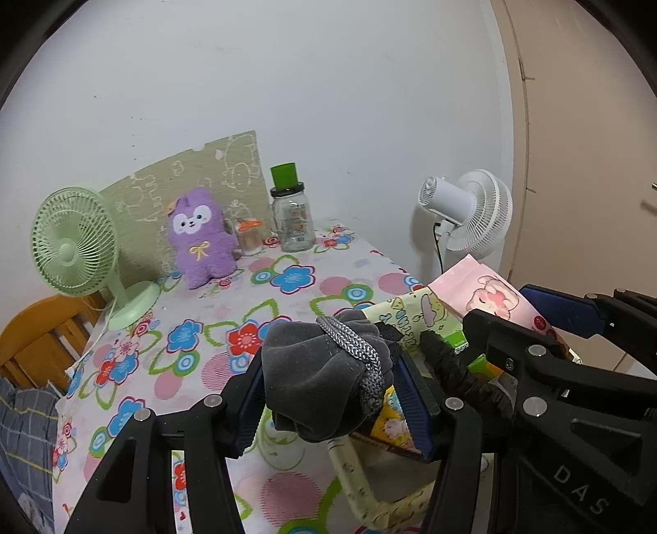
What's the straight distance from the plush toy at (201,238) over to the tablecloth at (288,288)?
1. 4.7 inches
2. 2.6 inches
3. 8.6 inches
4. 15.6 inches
3.

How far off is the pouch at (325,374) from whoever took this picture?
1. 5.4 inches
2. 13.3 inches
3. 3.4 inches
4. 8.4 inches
3.

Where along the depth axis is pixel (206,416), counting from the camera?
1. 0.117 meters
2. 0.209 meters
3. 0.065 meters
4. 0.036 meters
3.

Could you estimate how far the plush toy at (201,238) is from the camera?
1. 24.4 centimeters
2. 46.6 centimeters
2.

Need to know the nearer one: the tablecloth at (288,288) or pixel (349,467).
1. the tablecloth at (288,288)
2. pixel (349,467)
2.

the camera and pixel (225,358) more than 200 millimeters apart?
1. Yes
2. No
1.

